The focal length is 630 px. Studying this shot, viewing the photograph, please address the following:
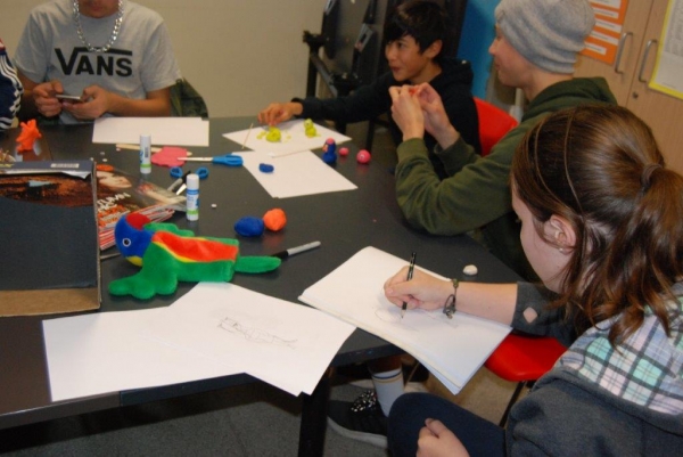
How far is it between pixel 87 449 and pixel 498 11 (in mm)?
1546

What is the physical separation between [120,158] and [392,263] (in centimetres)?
78

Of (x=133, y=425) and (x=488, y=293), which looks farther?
(x=133, y=425)

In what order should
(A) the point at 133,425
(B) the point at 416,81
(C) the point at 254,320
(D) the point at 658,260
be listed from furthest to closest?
1. (B) the point at 416,81
2. (A) the point at 133,425
3. (C) the point at 254,320
4. (D) the point at 658,260

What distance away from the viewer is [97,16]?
2.01 m

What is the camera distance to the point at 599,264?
2.75 ft

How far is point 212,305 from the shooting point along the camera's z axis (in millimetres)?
1039

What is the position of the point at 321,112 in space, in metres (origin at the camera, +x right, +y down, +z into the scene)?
(-0.07, -0.38, 2.05)

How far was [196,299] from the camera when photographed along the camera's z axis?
1055mm

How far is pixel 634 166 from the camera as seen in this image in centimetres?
82

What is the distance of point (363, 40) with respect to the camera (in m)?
3.02

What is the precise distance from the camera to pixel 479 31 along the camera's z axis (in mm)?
3143

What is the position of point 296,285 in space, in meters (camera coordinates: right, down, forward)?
(-0.08, 0.10, 1.12)

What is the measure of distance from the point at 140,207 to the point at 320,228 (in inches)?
14.7

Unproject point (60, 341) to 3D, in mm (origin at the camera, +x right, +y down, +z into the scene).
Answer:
(-409, 164, 914)

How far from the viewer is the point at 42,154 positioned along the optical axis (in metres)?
1.56

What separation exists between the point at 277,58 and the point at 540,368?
285 centimetres

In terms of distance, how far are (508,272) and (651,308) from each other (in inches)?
19.2

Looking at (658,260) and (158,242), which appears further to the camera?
(158,242)

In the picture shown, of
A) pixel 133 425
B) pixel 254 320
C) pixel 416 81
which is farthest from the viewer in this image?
pixel 416 81

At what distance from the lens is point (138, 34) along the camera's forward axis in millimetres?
2068

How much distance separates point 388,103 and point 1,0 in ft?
6.70

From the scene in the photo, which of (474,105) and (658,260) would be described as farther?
(474,105)
